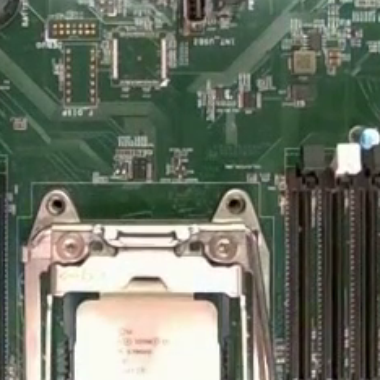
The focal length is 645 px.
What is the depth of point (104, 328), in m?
0.191
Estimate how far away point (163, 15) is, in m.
0.201
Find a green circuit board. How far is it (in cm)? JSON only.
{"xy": [246, 81], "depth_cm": 20.0}
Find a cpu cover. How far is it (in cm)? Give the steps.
Location: (143, 268)
Edges: (24, 340), (269, 337)
Size in the image = √((269 - 24)² + (340 - 337)²) = 245 px
Real size ≈ 7.5 cm
Distance from the camera = focal length · real size / size in the image = 645 · 7.5 / 245 = 19.7 cm
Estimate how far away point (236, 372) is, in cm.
19.5
